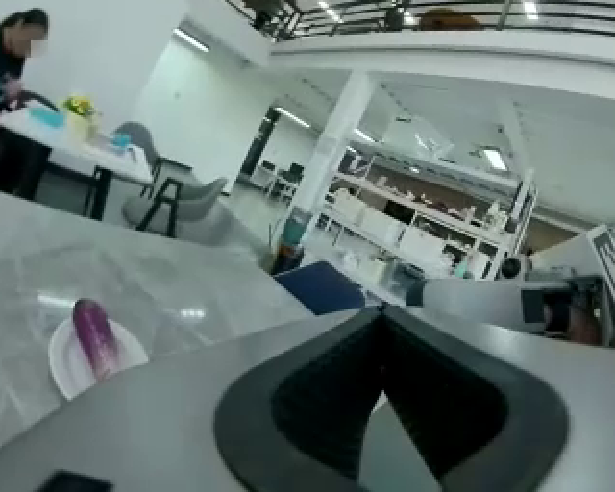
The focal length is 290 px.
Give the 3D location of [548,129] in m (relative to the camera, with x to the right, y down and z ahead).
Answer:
(2.939, -1.298, 2.585)

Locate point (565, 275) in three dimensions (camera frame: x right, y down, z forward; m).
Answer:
(0.178, 0.033, 0.161)

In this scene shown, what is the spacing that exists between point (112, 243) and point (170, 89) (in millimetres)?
5269

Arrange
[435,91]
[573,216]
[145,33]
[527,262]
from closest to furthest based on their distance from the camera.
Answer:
[527,262] → [145,33] → [435,91] → [573,216]

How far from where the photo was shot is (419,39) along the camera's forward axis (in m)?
2.359

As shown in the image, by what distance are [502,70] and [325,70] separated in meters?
2.397

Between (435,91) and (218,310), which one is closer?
(218,310)

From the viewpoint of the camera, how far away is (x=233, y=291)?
0.740 m

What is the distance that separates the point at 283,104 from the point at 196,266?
18.937ft

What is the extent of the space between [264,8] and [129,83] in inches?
124.66

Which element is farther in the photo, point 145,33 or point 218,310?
point 145,33

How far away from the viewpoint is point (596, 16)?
4.110ft

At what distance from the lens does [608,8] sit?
116.0 cm

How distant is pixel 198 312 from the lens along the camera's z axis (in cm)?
59.6

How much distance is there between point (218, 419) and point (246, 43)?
17.381 feet

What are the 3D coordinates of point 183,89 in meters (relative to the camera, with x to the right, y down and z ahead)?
(-2.407, -2.708, 4.806)

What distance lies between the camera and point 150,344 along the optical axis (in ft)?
1.500

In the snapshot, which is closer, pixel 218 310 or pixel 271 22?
pixel 218 310

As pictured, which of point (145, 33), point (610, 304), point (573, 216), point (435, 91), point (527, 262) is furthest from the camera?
point (573, 216)

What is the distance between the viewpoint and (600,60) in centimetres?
116.4

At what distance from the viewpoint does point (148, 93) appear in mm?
4504

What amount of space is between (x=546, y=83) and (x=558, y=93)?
13.5cm

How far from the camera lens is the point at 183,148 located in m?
5.375
